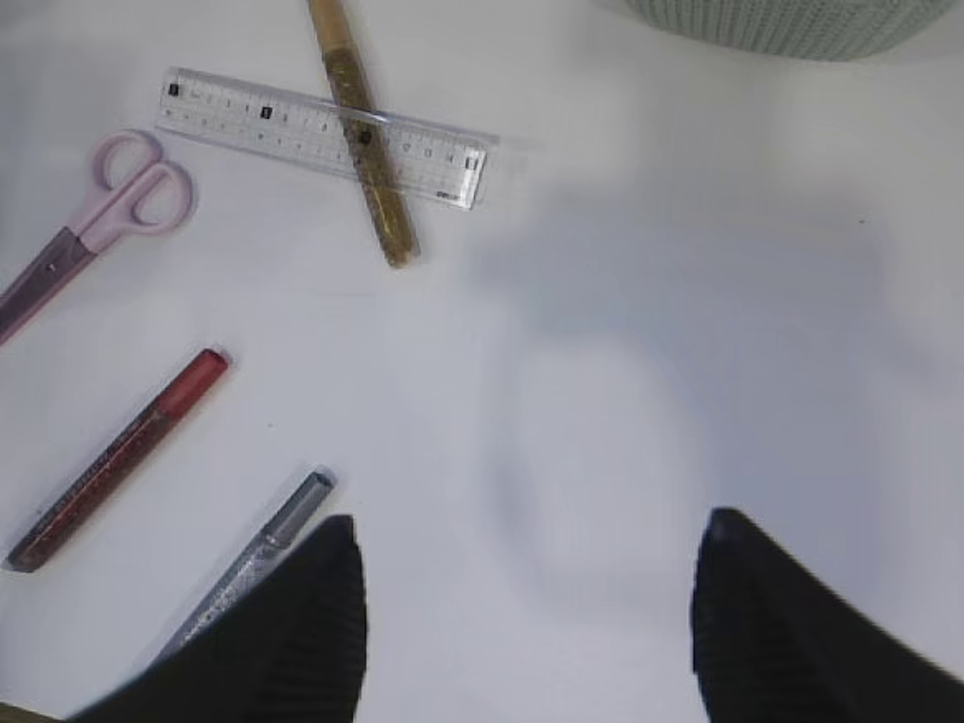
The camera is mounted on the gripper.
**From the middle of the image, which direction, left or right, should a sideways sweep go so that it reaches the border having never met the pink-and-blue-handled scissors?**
right

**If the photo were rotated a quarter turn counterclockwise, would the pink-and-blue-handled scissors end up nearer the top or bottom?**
bottom

